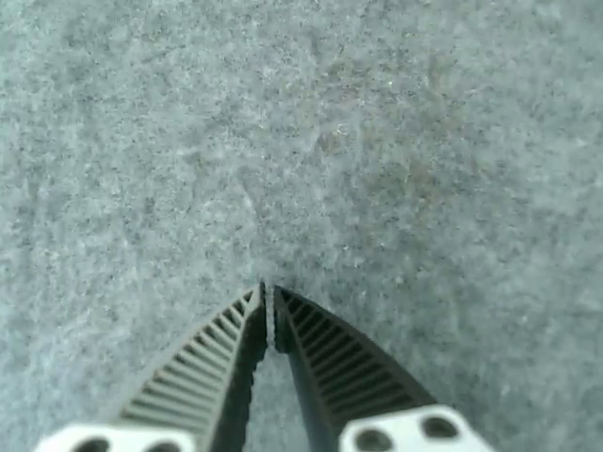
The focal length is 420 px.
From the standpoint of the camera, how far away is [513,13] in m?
0.184

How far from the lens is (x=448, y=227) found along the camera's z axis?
0.158 meters

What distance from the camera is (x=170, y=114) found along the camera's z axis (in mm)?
171

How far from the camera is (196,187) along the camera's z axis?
0.163m

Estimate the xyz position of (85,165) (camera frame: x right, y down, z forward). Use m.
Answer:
(-0.083, -0.024, 0.166)

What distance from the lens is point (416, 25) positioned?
18.2 cm

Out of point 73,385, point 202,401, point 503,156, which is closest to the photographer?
point 202,401

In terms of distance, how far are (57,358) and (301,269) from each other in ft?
0.295

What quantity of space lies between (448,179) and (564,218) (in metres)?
0.045

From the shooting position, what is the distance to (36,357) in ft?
0.484

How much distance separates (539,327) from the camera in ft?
0.487

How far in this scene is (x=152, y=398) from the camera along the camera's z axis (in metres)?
0.084

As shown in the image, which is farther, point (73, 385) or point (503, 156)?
point (503, 156)

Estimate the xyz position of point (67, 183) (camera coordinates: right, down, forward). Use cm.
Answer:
(-8.9, -1.7, 16.4)

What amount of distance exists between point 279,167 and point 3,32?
0.445 feet

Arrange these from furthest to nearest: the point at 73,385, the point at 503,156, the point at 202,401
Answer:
the point at 503,156
the point at 73,385
the point at 202,401

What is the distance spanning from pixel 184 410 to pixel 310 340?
0.035 metres

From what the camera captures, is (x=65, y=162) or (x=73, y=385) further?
(x=65, y=162)

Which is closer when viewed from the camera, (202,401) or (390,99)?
(202,401)

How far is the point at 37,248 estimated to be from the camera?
0.158m

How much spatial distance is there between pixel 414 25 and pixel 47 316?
184 millimetres

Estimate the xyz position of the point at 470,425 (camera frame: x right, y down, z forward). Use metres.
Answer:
(0.056, 0.065, 0.140)

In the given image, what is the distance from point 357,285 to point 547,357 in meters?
0.069
